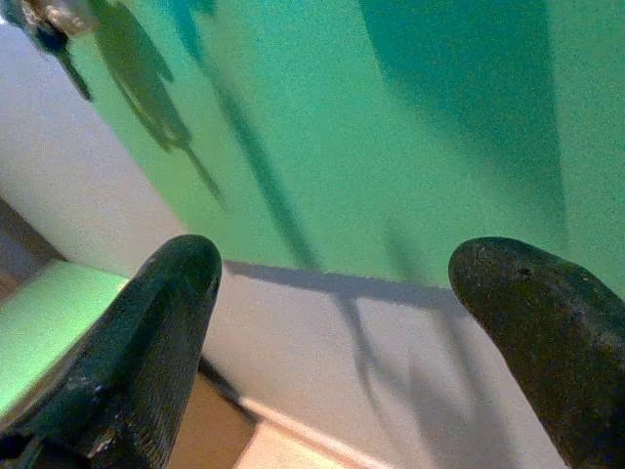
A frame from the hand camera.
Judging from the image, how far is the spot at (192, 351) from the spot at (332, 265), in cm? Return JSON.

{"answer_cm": 21.9}

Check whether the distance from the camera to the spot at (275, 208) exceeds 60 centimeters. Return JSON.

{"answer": false}

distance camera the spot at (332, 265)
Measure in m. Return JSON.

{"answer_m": 0.294}

